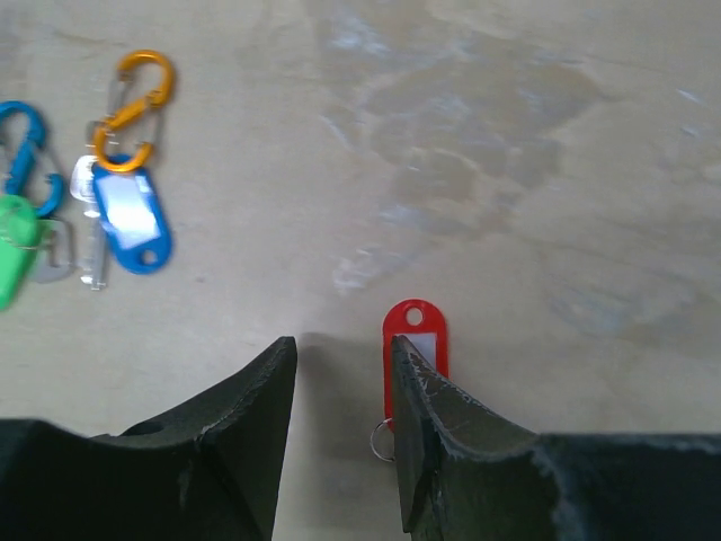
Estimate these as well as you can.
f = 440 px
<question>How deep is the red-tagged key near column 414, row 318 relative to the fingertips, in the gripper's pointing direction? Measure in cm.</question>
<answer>Around 1.1 cm</answer>
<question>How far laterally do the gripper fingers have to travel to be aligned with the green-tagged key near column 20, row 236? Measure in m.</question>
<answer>0.124 m left</answer>
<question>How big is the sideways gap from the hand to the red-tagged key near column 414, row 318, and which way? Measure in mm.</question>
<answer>25 mm right</answer>
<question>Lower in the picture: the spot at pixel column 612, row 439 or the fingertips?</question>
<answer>The spot at pixel column 612, row 439</answer>
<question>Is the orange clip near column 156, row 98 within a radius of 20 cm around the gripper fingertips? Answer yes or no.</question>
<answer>Yes</answer>
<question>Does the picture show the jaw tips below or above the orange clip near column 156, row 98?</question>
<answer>Below</answer>
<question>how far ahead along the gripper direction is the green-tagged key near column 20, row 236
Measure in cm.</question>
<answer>Around 4.2 cm</answer>
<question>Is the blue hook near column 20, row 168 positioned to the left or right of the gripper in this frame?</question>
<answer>Left</answer>
